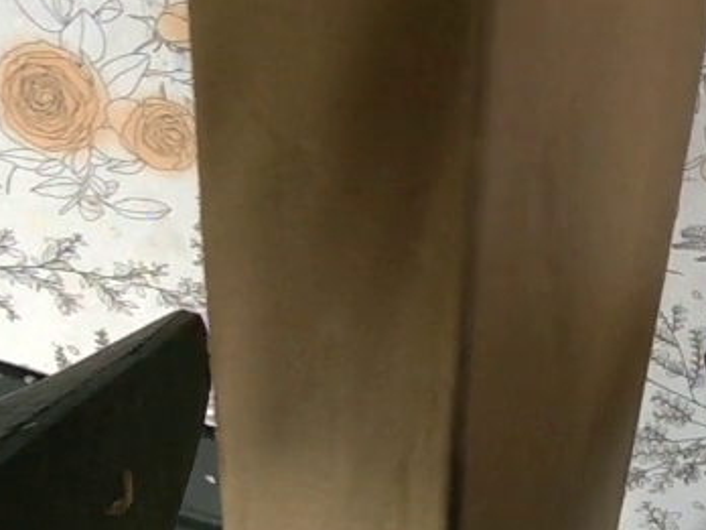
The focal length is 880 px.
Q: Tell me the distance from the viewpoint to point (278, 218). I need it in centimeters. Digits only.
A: 10
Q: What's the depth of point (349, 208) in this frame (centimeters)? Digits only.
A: 10
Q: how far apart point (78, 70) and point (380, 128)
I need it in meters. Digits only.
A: 0.24
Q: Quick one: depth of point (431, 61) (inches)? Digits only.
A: 3
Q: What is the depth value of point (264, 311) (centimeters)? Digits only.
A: 11
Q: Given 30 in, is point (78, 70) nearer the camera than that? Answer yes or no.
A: yes
